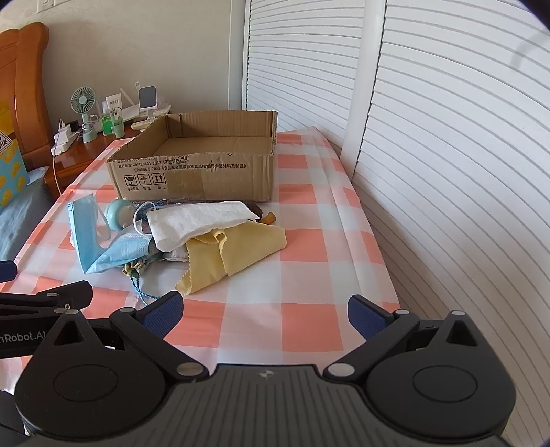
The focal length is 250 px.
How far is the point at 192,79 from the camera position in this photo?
0.946 m

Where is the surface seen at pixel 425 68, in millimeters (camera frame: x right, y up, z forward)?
(237, 250, 265)

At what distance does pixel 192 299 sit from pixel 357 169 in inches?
16.19

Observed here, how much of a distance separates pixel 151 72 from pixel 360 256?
3.549 ft

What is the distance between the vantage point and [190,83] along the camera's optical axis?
3.128 feet

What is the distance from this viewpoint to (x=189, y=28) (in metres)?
0.774

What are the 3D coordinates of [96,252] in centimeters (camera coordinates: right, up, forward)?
(-20.4, -2.0, 26.0)

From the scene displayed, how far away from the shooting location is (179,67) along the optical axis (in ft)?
2.888

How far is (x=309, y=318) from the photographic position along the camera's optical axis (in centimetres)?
23.9

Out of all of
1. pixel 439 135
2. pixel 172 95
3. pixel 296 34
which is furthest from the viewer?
pixel 172 95

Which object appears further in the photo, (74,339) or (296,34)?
(296,34)

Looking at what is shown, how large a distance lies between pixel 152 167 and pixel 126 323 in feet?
1.007

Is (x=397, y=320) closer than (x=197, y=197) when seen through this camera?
Yes

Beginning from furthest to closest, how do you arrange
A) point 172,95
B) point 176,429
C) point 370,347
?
point 172,95, point 370,347, point 176,429

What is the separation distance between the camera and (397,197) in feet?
1.357

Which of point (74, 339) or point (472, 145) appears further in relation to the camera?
point (472, 145)

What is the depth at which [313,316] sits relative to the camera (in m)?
0.241

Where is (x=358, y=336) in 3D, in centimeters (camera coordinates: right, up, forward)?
(8.8, -9.6, 21.9)

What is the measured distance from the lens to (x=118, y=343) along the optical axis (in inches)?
2.95

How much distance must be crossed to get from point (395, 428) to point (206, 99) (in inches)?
48.73

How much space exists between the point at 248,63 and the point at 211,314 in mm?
1063

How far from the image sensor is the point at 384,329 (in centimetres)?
7.3

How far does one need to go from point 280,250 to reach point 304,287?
2.38 inches
